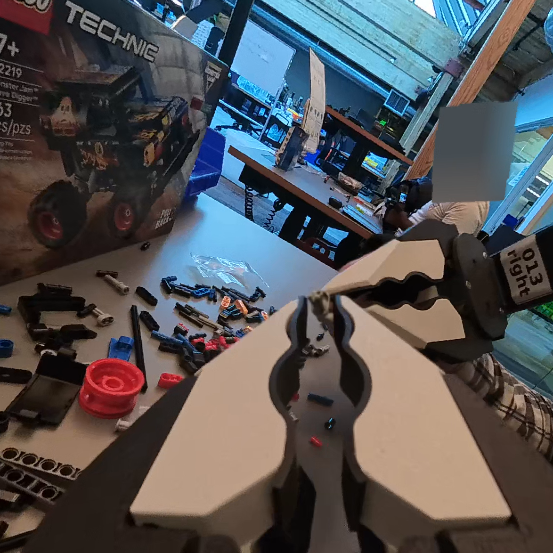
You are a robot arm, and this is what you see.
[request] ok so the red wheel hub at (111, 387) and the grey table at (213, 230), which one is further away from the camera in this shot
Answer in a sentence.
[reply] Seen from the camera, of the red wheel hub at (111, 387) and the grey table at (213, 230) the further one is the grey table.
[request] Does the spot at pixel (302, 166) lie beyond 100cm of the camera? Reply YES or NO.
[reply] YES
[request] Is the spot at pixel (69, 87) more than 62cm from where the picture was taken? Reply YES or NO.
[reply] NO
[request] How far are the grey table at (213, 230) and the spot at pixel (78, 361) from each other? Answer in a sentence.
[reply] Between the grey table at (213, 230) and the spot at pixel (78, 361), the distance is 35.3cm.
